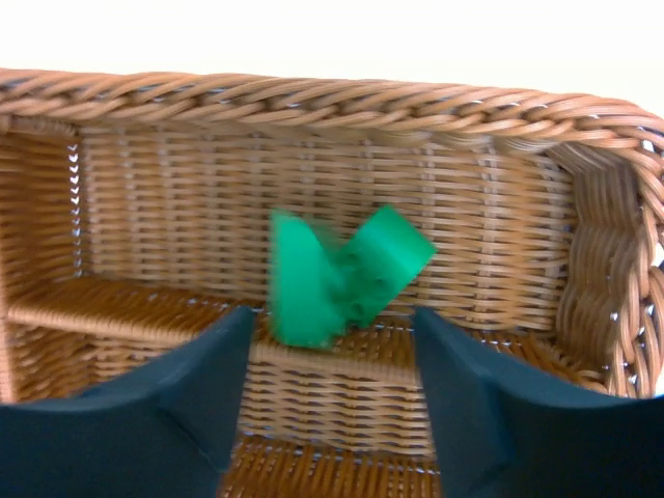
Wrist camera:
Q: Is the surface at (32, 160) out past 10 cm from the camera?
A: Yes
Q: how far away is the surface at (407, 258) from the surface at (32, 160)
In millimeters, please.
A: 180
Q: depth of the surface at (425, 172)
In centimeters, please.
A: 19.1
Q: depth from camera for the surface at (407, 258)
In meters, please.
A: 0.183
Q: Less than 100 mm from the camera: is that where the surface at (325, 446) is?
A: No
